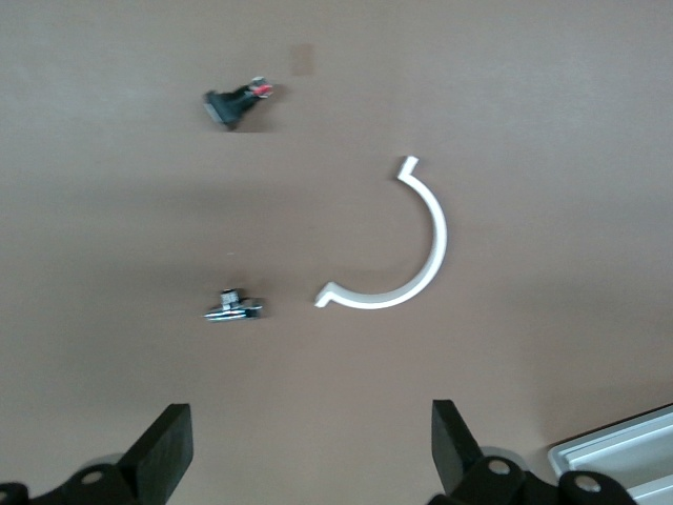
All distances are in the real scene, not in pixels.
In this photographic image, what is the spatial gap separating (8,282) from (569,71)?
679 millimetres

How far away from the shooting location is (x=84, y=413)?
1.785 ft

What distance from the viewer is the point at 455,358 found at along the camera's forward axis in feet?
1.640

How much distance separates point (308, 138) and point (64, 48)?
0.878ft

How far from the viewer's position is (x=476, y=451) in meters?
0.116

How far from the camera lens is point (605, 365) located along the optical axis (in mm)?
495

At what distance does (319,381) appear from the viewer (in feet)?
1.695

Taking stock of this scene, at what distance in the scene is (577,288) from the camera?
469 millimetres

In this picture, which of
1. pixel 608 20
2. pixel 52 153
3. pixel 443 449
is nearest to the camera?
pixel 443 449

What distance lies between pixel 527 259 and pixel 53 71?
55.3 cm

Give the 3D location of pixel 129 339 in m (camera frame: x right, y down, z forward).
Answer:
(-0.264, 0.104, 0.510)

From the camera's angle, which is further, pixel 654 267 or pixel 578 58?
pixel 654 267

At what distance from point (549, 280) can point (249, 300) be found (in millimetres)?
351

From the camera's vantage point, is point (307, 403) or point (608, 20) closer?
point (608, 20)

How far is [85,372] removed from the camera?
52.6 cm

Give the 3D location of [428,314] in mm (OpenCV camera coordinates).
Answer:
(106, 68, 485)

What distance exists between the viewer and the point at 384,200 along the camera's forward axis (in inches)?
17.72

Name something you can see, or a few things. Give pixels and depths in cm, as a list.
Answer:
- black switch [237, 103]: 39.9 cm
